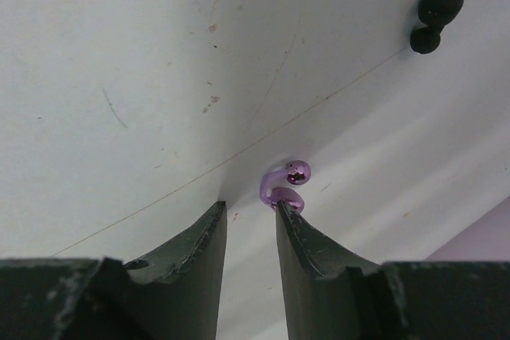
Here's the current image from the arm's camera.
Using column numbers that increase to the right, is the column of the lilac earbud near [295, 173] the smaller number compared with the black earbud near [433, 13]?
yes
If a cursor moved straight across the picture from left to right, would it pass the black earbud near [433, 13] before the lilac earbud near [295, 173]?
no
